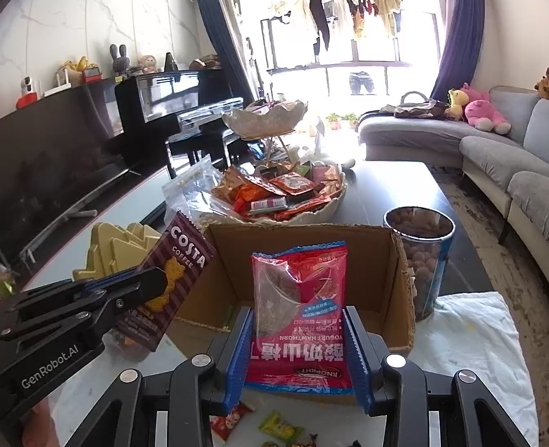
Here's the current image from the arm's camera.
Query: Checking: how far is the red yogurt hawthorn packet at (300, 294) from my camera right now? Reply in plain English.
Result: Roughly 0.4 feet.
Query: how far away is pixel (152, 326) from the camera in this shot
Reply in plain English.
Result: I'd estimate 0.5 feet.
Query: Which is more close to camera, the pale cloth-covered counter at (478, 355) or pixel (221, 135)? Reply in plain English.
Result: The closer one is the pale cloth-covered counter at (478, 355).
Query: How far are pixel (152, 326) and the pale cloth-covered counter at (478, 355) from each other? Reply in plain English.
Result: I'd say 1.2 feet.
Query: How far off is pixel (275, 40) from whoever took this picture? Reply in plain English.
Result: The depth is 10.9 feet.
Query: Are the camera and pixel (404, 142) separated by more than 4 feet?
Result: yes
